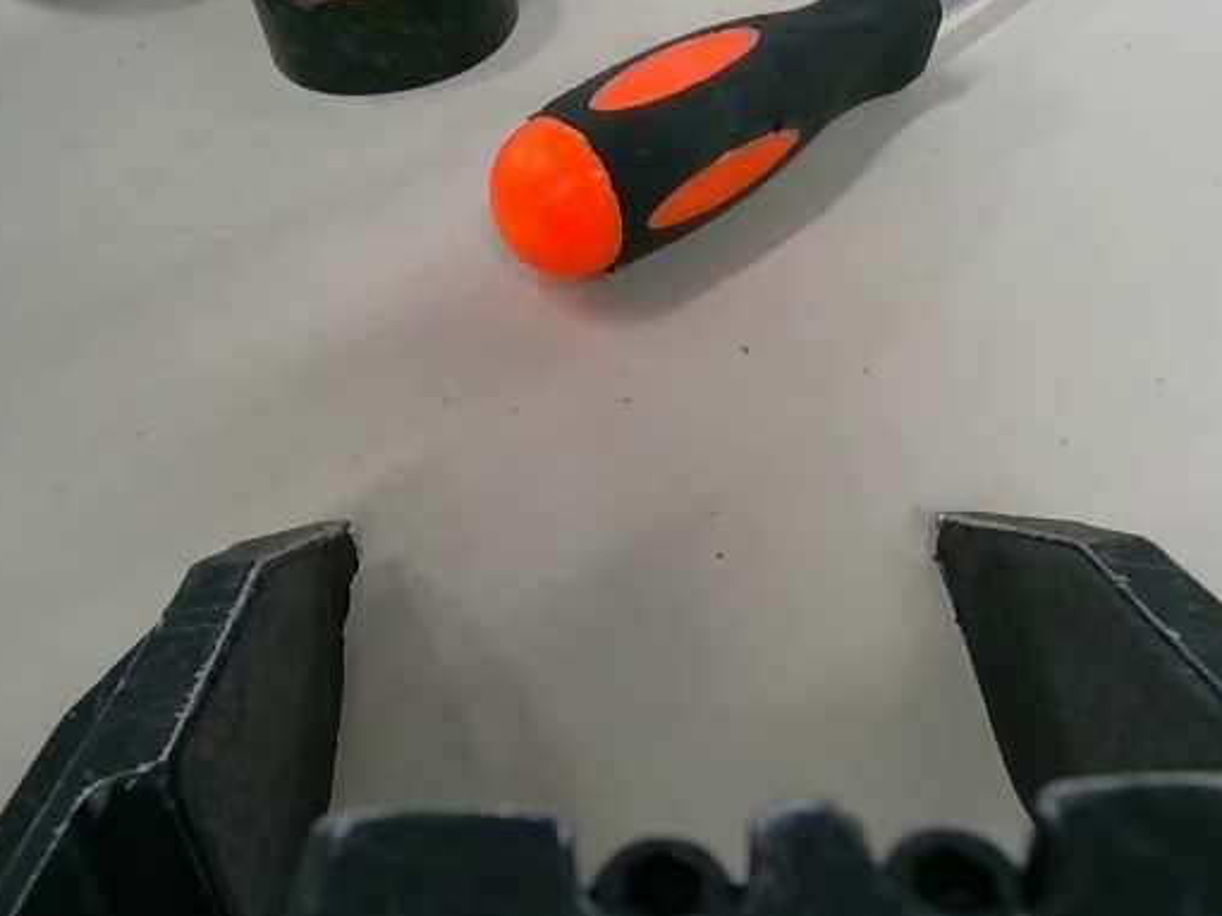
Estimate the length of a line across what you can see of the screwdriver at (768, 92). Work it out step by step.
True size ≈ 2.0 cm
Edges: (730, 23), (799, 149)
Size in the image = √((799 - 730)² + (149 - 23)²) = 144 px
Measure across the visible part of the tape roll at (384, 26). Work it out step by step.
True size ≈ 4.5 cm
Edges: (261, 26), (512, 26)
Size in the image = 512 - 261 = 251 px
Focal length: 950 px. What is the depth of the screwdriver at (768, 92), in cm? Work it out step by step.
Depth = focal length · true size / size in the image = 950 · 2.0 / 144 = 13.2 cm
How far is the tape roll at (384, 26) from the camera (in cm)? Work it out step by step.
Depth = focal length · true size / size in the image = 950 · 4.5 / 251 = 17.0 cm
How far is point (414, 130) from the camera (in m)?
0.16
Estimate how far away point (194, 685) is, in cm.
6.3
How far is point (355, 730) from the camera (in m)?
0.10
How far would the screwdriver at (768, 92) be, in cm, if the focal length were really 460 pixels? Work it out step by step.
Depth = focal length · true size / size in the image = 460 · 2.0 / 144 = 6.4 cm
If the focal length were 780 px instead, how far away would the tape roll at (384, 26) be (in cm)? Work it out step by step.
Depth = focal length · true size / size in the image = 780 · 4.5 / 251 = 14.0 cm
